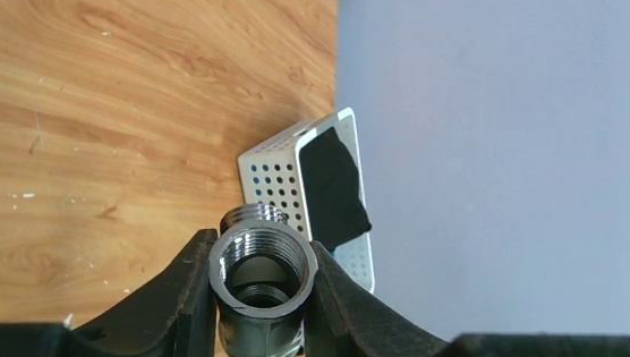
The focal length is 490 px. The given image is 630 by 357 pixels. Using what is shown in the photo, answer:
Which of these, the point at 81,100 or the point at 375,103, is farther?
the point at 375,103

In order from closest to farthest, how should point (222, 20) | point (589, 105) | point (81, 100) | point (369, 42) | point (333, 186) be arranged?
point (81, 100) → point (222, 20) → point (333, 186) → point (589, 105) → point (369, 42)

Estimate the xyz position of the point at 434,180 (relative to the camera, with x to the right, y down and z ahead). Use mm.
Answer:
(203, 5, 870)

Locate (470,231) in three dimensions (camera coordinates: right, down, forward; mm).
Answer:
(255, 89, 837)

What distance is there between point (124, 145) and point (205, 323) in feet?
1.145

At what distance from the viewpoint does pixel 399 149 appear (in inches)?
35.44

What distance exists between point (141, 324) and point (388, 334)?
0.040 m

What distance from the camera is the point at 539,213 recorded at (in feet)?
2.631

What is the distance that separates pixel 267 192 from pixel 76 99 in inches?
9.99

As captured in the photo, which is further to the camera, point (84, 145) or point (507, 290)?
point (507, 290)

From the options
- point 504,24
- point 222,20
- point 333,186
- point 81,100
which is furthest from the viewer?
point 504,24

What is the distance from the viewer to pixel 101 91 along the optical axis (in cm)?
38.6

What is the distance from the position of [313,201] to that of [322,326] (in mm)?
525

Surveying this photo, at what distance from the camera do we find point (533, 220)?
0.804m

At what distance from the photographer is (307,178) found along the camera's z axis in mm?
608

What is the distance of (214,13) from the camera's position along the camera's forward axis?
1.768 ft

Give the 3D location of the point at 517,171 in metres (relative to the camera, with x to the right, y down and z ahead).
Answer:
(0.323, -0.010, 0.823)

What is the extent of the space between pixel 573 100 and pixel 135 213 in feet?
2.291

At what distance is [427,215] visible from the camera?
2.844 feet

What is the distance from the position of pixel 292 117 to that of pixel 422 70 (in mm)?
308

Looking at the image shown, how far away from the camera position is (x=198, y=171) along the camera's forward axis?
505mm

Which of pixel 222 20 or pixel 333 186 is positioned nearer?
pixel 222 20

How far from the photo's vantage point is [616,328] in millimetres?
745
